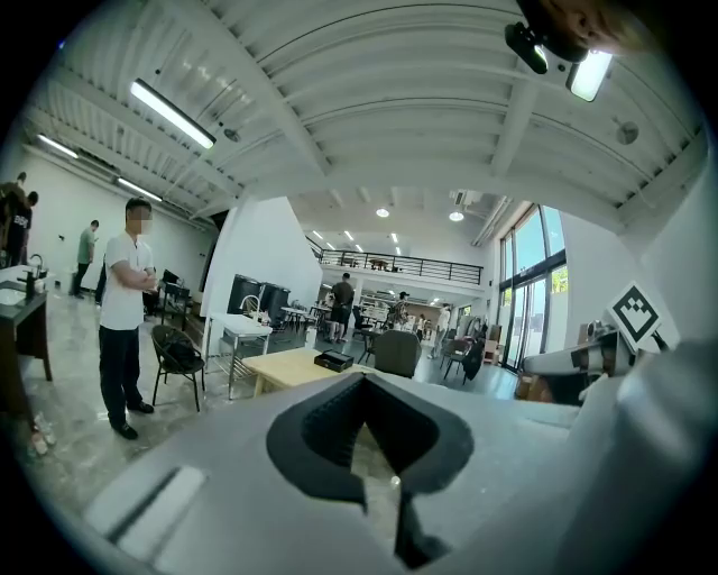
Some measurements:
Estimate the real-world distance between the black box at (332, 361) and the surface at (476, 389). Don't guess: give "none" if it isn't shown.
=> Close to 2.65 m.
